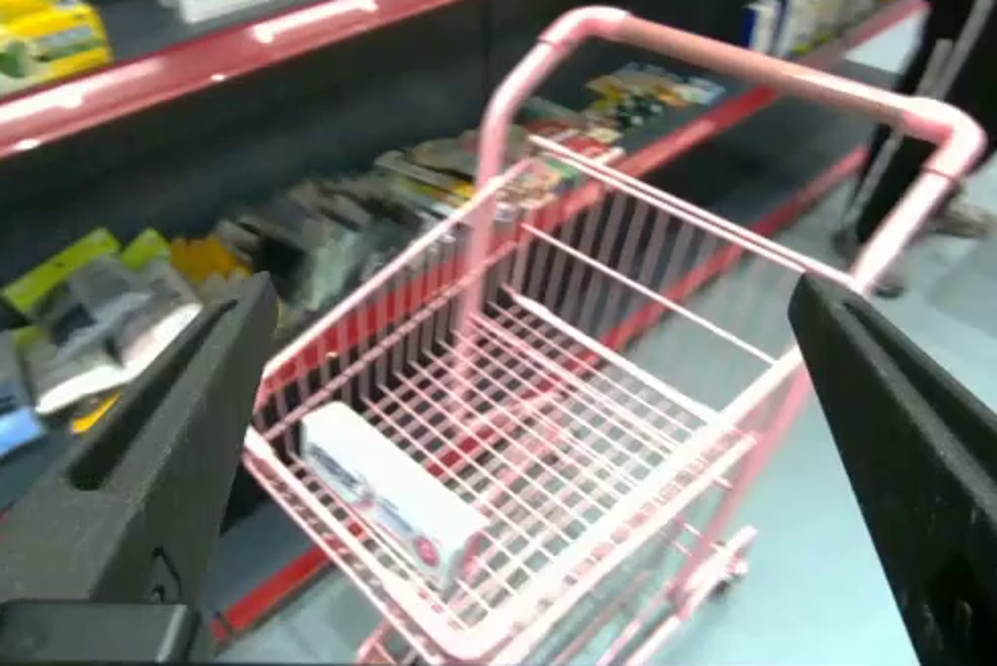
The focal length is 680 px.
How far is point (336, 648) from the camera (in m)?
1.139
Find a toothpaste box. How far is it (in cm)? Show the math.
Pixel: (424, 520)
Endpoints: (362, 517), (414, 462)
Apparent size = √((414 − 362)² + (517 − 462)²) = 76 px
Actual size ≈ 7.1 cm
Distance = focal length × actual size / apparent size = 680 × 7.1 / 76 = 63.5 cm
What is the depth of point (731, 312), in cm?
160.1
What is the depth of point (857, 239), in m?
1.628
